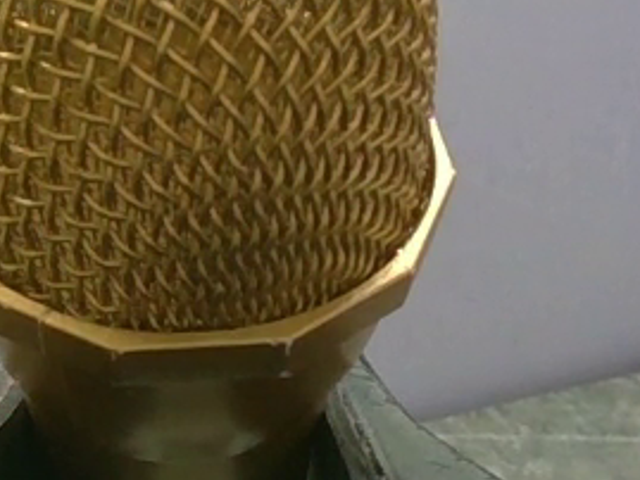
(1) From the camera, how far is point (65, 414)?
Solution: 91mm.
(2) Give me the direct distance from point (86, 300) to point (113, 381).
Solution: 8mm.
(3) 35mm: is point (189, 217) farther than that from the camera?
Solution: Yep.
